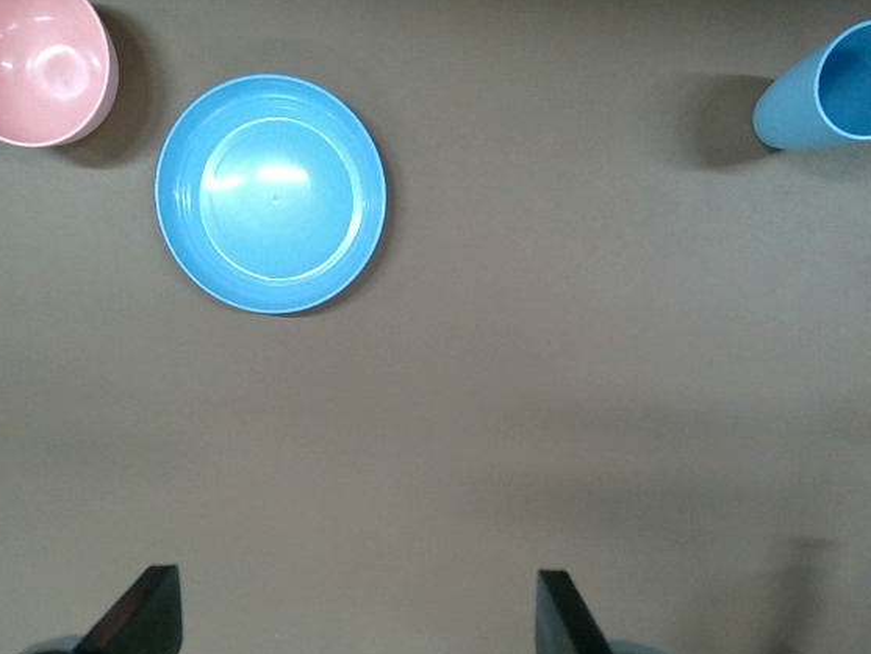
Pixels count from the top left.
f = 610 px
> Along the gripper's forward direction, how far do the fingertips have left to the blue plate seen at (269, 169)? In cm, please. Leave out the unit.
38.7
> how far left-right is the blue plate seen at (269, 169) relative to the hand
In cm, please. Leave out the unit. Count right as positive.
-10.3
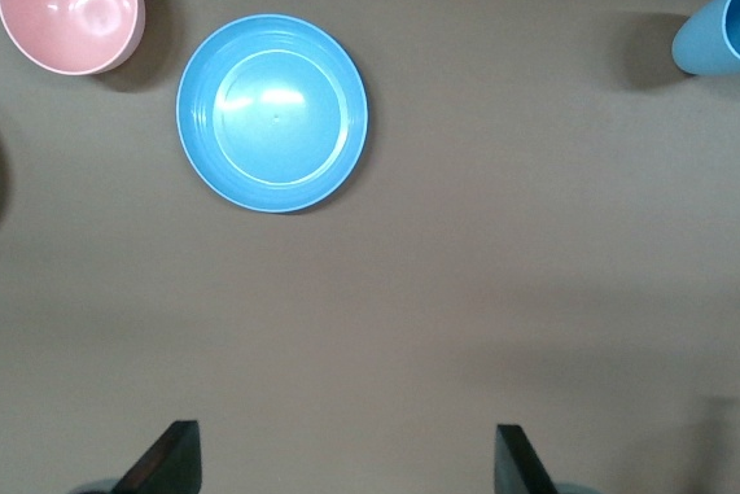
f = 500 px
> Along the gripper's forward direction, how far do the fingertips have left to the blue plate seen at (271, 95)? In cm, please. Leave out the unit.
38.7
> how far left-right is the blue plate seen at (271, 95) relative to the hand
In cm, please. Leave out the unit. Count right as positive.
-10.5
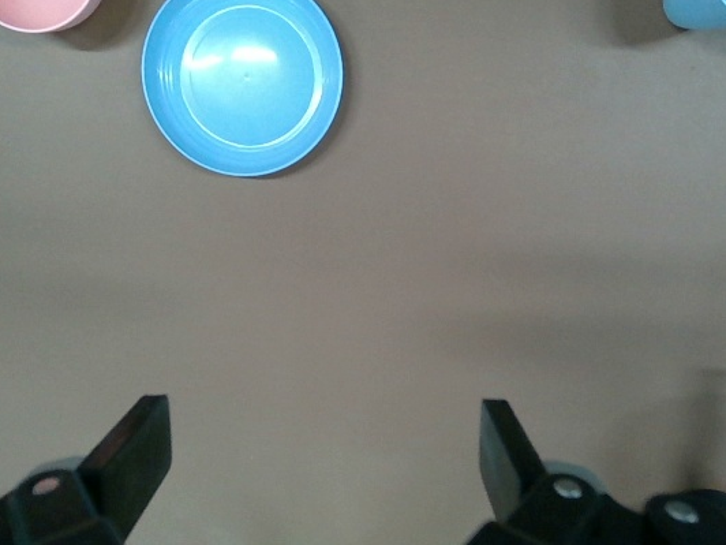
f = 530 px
> Along the gripper's forward direction, how far do the fingertips have left to the blue plate seen at (242, 52)? In cm, please. Leave out the unit.
38.7
> how far left-right is the blue plate seen at (242, 52) relative to the hand
In cm, please. Leave out the unit. Positive means right.
-10.8
